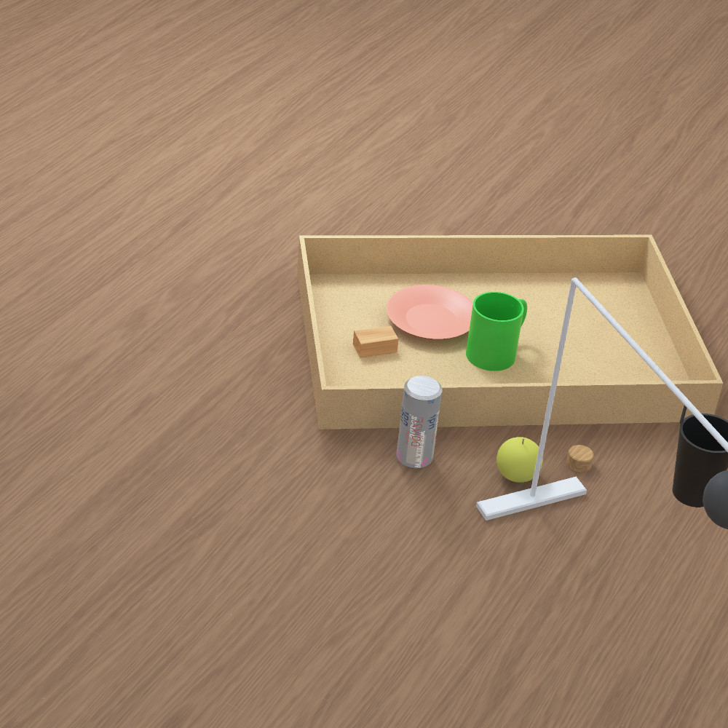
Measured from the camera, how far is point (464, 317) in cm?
239.2

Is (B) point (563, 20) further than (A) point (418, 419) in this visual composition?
Yes

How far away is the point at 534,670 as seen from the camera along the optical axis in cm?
183.8

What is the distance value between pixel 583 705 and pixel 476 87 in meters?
1.593

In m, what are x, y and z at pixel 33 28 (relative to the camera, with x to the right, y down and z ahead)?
(-0.697, -0.707, 3.121)

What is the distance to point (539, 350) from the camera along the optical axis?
2.354m

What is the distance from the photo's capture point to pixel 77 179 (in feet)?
8.732

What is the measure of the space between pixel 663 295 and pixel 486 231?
0.355 metres

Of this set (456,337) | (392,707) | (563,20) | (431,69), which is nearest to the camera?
(392,707)

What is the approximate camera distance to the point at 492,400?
7.125 ft

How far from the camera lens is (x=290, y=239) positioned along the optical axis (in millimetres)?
2559

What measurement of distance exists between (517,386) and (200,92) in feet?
3.671

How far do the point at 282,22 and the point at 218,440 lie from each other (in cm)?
139.0

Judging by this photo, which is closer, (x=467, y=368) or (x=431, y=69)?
(x=467, y=368)

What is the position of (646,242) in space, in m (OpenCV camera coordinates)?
(0.478, -0.207, 2.513)

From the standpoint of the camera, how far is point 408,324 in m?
2.375

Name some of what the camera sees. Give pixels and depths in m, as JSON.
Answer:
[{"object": "cup", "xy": [698, 458], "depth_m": 1.662}, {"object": "can", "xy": [418, 421], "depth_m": 2.057}]

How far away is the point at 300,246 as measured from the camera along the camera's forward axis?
7.933 feet
